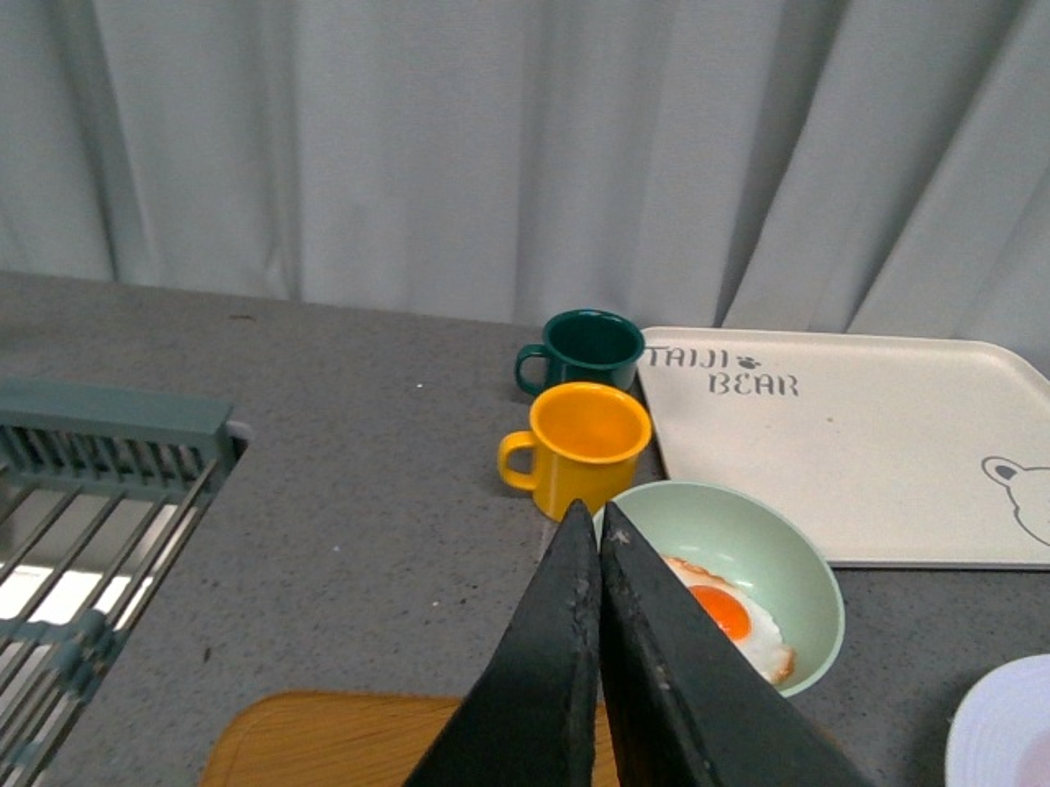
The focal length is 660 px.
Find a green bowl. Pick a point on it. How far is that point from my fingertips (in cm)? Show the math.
Where the fingertips would meet: pixel (581, 540), depth ≈ 10.2 cm
Green bowl: pixel (788, 551), depth ≈ 36.3 cm
Forward = object depth - fingertip depth = 36.3 - 10.2 = 26.1 cm
Right of the fingertips ≈ 13.8 cm
Down from the fingertips ≈ 6.1 cm
Distance = √(forward² + right² + down²) = √(26.1² + 13.8² + 6.1²) = 30.1 cm
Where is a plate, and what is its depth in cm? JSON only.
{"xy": [1004, 728], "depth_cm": 31.0}
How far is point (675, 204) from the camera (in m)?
0.537
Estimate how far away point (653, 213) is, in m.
0.545
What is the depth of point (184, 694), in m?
0.324
